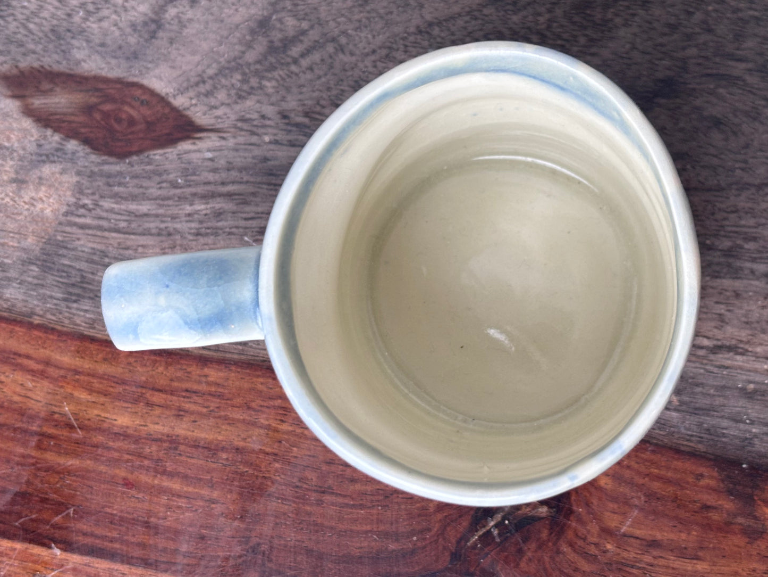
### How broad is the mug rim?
8.6 centimetres.

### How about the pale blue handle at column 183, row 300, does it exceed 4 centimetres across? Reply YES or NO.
NO.

